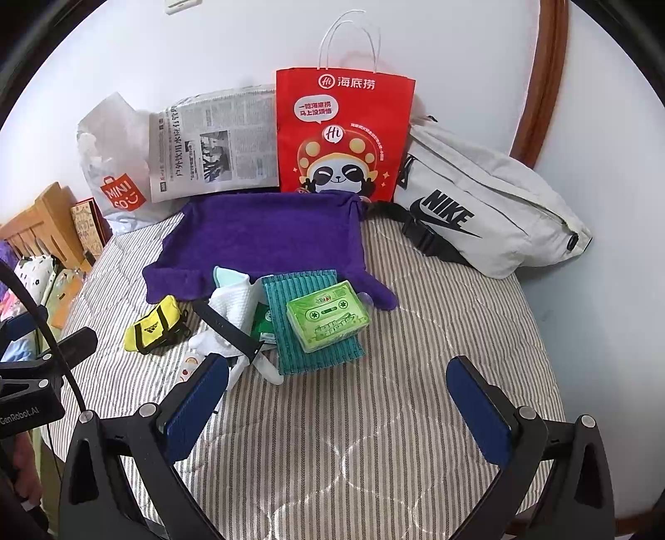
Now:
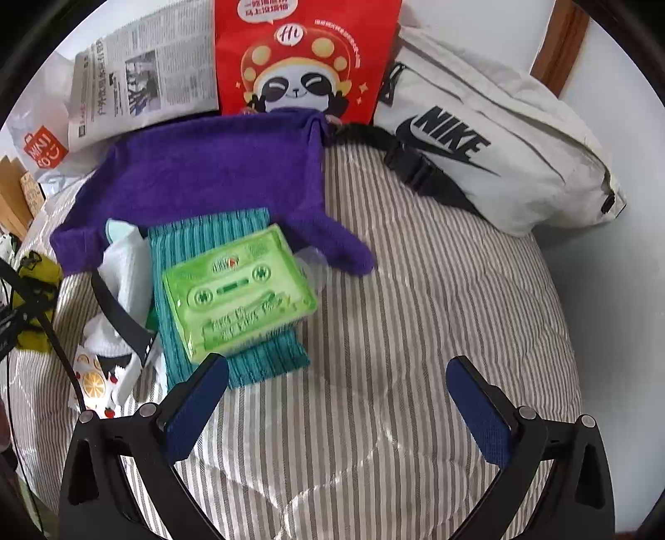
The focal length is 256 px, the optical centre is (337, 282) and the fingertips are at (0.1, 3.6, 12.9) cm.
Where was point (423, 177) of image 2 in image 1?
[429, 243]
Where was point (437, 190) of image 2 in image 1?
[439, 251]
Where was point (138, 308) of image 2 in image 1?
[246, 325]
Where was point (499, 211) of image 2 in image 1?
[483, 261]
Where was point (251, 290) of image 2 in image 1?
[338, 312]
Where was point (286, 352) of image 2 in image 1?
[352, 347]
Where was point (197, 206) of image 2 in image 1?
[276, 263]
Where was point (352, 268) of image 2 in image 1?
[383, 306]
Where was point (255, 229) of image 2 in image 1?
[331, 282]
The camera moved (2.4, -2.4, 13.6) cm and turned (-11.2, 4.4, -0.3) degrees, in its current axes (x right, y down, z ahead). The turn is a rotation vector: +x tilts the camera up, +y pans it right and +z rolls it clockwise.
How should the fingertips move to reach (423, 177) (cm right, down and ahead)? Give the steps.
Match in image 1: (429, 243)
Lens distortion: too large to triangulate
Depth by eye: about 27.2 cm
Right of the camera: about 10.1 cm
Down from the camera: about -12.3 cm
From the fingertips = (right, down, depth) - fingertips = (10.1, -12.3, 27.2) - (0.1, 3.6, 12.9) = (10.0, -15.9, 14.3) cm
Between the fingers? no
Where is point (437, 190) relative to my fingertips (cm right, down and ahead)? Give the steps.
Match in image 1: (439, 251)
Lens distortion: too large to triangulate
Depth by eye: about 28.1 cm
Right of the camera: about 12.1 cm
Down from the camera: about -11.1 cm
From the fingertips = (right, down, depth) - fingertips = (12.1, -11.1, 28.1) - (0.1, 3.6, 12.9) = (12.0, -14.7, 15.2) cm
Between the fingers? no
